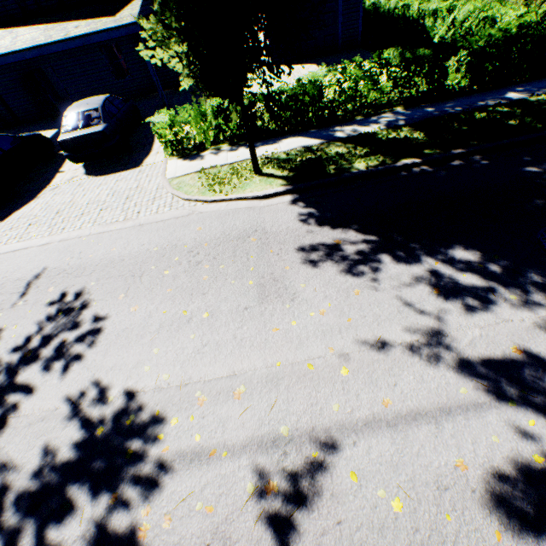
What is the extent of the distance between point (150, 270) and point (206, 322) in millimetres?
2028

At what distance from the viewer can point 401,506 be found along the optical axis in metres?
2.75

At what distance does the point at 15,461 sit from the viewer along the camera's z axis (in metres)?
3.65

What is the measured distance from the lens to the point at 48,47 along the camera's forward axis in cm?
1102

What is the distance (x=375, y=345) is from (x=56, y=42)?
630 inches

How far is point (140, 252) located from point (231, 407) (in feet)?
13.7

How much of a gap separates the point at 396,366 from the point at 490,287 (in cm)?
206

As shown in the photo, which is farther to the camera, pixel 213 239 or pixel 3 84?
pixel 3 84

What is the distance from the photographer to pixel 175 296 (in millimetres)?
5141

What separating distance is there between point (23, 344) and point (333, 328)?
5546 mm

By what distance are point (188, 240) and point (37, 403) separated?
150 inches

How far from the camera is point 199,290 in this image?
514 centimetres

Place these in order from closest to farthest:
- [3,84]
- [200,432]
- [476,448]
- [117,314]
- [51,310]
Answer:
1. [476,448]
2. [200,432]
3. [117,314]
4. [51,310]
5. [3,84]

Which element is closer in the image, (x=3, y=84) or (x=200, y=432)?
(x=200, y=432)

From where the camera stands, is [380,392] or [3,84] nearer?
[380,392]

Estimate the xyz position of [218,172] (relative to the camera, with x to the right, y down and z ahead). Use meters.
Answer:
(-1.57, -2.91, 7.91)

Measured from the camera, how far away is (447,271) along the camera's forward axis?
179 inches

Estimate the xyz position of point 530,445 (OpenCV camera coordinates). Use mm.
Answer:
(2731, 1834, 2898)

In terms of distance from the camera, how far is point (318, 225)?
19.2ft

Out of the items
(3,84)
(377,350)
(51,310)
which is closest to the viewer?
(377,350)

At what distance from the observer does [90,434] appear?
12.2 feet

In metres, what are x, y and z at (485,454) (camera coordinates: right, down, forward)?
(2.27, 1.93, 2.91)

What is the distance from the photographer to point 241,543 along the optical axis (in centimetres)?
277
